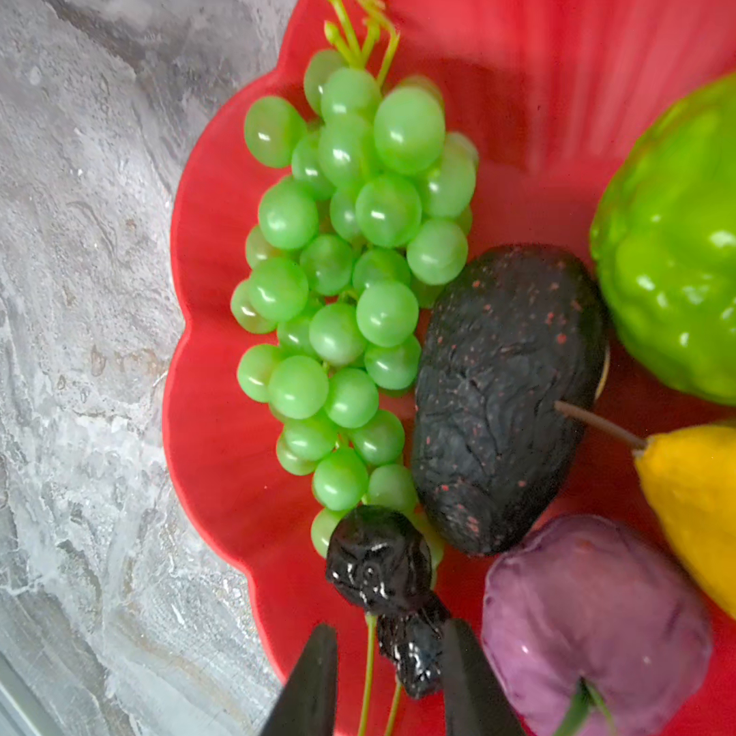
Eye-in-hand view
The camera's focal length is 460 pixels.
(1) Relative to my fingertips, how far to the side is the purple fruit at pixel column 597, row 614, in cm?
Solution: right by 5.1
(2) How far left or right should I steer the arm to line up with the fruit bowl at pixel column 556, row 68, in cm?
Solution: right by 5.7
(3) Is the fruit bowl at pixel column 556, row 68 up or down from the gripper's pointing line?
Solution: up
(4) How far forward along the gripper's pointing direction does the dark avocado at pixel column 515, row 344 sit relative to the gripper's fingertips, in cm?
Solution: 4.8
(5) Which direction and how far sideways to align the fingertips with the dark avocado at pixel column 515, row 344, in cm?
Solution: right by 3.5
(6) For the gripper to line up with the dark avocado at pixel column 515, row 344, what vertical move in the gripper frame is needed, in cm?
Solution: up by 4.3
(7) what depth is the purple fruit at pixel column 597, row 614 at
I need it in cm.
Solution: 10.8
